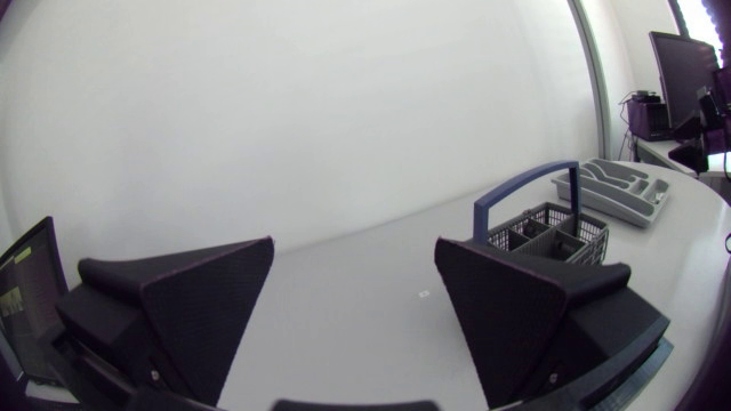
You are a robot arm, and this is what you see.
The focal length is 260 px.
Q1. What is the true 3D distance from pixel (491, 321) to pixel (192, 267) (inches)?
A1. 3 inches

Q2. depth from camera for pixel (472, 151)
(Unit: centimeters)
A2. 83 centimeters

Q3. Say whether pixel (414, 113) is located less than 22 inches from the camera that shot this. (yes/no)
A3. No

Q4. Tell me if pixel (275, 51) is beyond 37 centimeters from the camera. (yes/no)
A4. Yes

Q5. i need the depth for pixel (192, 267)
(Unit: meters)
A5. 0.05 meters

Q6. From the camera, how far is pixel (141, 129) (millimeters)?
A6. 638 millimeters

